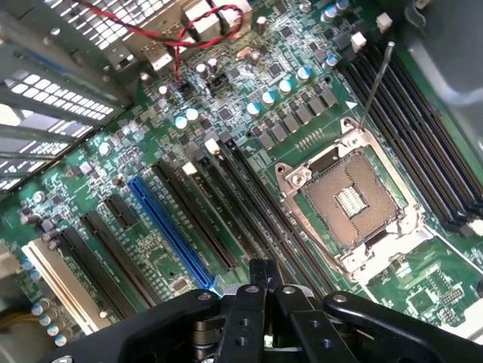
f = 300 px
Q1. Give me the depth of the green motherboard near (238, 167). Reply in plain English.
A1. It's roughly 8.2 in from the lens.

